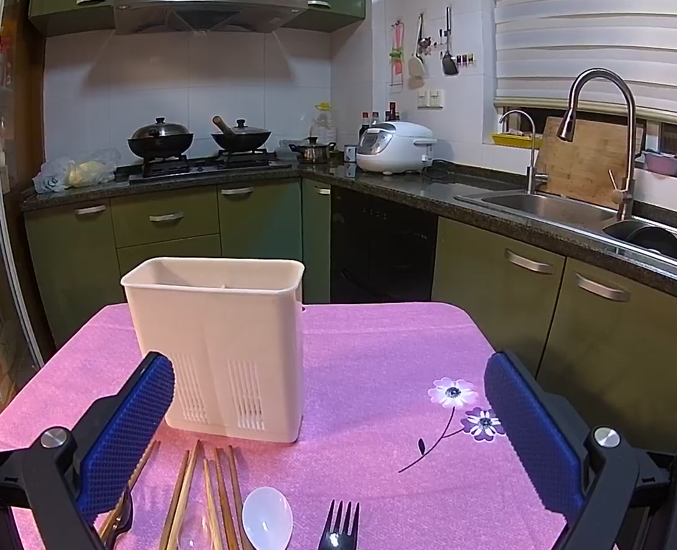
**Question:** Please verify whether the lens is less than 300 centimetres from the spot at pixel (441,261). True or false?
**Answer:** true

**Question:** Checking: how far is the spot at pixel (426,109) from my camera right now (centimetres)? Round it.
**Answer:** 171 centimetres

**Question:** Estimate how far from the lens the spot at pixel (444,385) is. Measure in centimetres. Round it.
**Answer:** 41 centimetres

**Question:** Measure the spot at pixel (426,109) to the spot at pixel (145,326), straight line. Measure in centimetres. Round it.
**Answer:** 176 centimetres

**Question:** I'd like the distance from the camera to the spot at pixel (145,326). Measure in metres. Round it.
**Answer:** 0.28 metres

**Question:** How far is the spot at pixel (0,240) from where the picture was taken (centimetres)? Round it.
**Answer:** 96 centimetres

